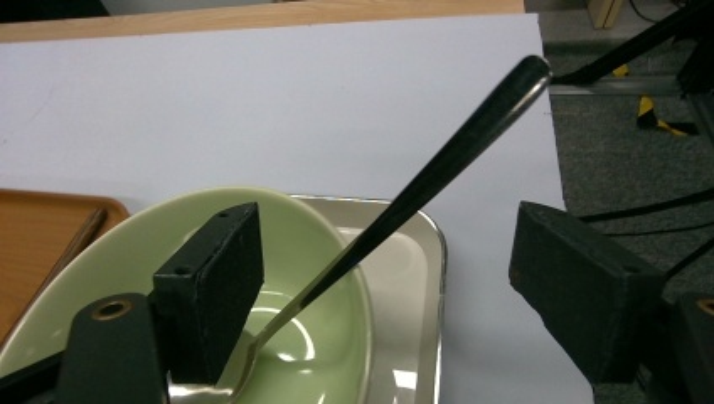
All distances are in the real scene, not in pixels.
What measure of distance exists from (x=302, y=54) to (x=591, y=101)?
1.042 metres

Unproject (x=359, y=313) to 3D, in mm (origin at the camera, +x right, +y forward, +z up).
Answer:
(1, 113, -35)

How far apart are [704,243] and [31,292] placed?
3.558 ft

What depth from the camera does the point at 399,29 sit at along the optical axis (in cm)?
31.5

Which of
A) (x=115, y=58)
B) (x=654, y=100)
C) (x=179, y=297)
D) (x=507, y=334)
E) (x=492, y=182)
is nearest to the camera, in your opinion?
(x=179, y=297)

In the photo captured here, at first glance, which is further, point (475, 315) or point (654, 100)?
point (654, 100)

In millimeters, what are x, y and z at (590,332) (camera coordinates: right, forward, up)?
(46, 71, -26)

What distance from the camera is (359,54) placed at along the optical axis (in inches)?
11.92

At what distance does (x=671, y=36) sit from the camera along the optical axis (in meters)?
0.912

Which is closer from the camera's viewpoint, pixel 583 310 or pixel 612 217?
pixel 583 310

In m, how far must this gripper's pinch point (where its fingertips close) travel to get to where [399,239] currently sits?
0.081

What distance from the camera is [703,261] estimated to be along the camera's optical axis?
75.0 centimetres

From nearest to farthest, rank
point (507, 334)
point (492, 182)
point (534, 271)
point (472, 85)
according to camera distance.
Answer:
1. point (534, 271)
2. point (507, 334)
3. point (492, 182)
4. point (472, 85)

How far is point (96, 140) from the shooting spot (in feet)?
0.967

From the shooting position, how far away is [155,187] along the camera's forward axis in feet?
0.815

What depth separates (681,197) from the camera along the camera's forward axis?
0.831m

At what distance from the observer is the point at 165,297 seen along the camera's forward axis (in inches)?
2.59

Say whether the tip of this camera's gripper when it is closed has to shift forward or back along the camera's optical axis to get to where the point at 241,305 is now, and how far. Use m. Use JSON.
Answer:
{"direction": "back", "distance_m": 0.027}

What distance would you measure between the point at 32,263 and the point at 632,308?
29.6 centimetres

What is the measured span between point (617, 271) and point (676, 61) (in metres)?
1.412

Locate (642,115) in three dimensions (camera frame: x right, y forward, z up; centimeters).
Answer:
(77.3, 97.7, 23.3)

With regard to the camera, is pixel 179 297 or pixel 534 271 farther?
pixel 534 271

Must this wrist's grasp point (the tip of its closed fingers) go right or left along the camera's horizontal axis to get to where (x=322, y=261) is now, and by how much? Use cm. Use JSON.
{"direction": "left", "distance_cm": 2.1}

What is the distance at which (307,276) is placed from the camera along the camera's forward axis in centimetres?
14.9

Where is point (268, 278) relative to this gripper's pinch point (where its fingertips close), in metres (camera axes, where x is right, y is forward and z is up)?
(-0.048, 0.051, -0.028)

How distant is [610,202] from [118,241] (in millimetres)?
996

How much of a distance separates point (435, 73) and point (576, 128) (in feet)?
3.018
